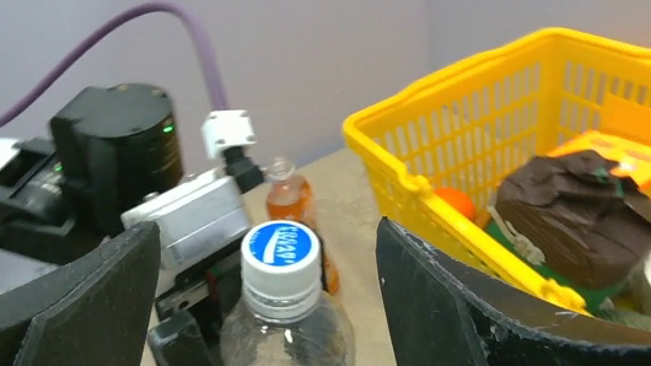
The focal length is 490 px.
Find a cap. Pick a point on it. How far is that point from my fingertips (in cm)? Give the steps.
Where the fingertips would meet: pixel (265, 230), depth ≈ 14.9 cm
Cap: pixel (280, 251), depth ≈ 17.9 cm
Forward = object depth - fingertip depth = 17.9 - 14.9 = 3.0 cm
Right of the fingertips ≈ 0.5 cm
Down from the fingertips ≈ 1.1 cm
Distance = √(forward² + right² + down²) = √(3.0² + 0.5² + 1.1²) = 3.2 cm
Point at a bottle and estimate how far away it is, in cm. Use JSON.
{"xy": [286, 339], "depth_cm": 18.7}
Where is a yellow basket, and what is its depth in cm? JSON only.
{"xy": [469, 122], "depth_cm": 59.9}
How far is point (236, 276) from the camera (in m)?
0.240
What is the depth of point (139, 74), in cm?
74.9
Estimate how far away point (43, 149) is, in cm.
34.2
